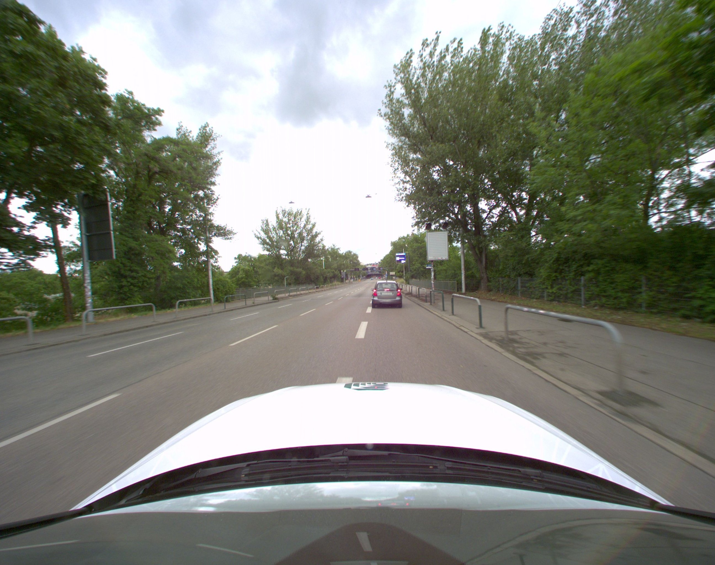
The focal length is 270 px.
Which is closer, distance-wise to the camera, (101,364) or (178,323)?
(101,364)

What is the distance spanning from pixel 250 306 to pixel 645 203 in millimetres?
23415

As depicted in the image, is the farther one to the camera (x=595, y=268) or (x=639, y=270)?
(x=595, y=268)

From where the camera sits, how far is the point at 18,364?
5.98 m

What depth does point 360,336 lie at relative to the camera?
23.9 feet

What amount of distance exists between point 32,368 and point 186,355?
2876 millimetres

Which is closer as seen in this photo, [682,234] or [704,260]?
[704,260]

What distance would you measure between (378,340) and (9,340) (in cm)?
1252

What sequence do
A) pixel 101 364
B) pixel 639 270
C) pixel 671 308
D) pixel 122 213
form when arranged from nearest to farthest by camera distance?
pixel 101 364
pixel 671 308
pixel 639 270
pixel 122 213

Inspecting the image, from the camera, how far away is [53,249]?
36.0 ft

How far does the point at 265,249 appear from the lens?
57845mm

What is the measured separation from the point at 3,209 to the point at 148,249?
33.9ft

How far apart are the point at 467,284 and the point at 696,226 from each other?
17.1 m

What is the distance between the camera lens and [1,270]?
898cm

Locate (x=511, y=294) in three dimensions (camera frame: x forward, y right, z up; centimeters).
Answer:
(1666, 930, -86)

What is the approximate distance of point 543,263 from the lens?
13.8m

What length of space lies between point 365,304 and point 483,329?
998 centimetres

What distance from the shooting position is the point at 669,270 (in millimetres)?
7574

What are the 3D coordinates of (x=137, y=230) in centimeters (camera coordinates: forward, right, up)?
(1695, -1424, 314)

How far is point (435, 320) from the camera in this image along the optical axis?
10.1 m

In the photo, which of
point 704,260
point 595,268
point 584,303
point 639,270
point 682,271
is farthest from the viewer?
point 584,303

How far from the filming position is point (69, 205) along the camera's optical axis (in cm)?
1120

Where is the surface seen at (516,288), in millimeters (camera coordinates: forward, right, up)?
(16468, 9464, -479)
